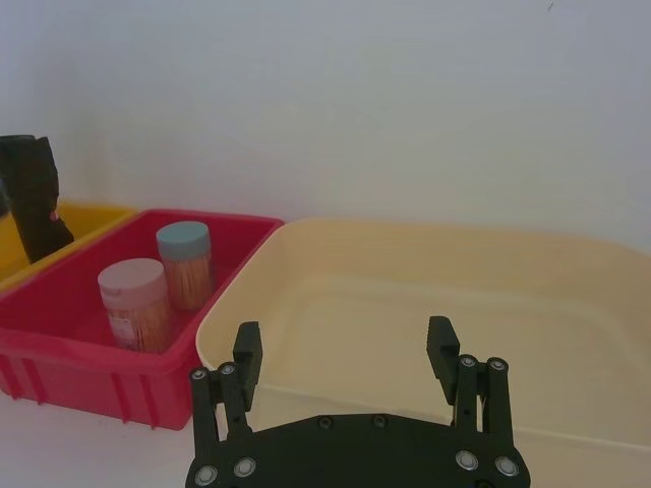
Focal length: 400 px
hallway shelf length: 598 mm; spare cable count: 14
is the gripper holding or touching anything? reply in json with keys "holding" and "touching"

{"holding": null, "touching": null}

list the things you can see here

red, yellow and cream bins, two toothpick containers, black gripper, dark object, white wall

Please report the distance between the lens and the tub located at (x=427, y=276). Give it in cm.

Approx. 43.3cm

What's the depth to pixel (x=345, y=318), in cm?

Approx. 40.0cm

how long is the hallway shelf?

598 mm

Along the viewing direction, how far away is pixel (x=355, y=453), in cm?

Approx. 10.3cm

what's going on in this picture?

a black gripper is open in front of a cream bin, with a red bin holding two lidded toothpick containers and a yellow bin off to the left.

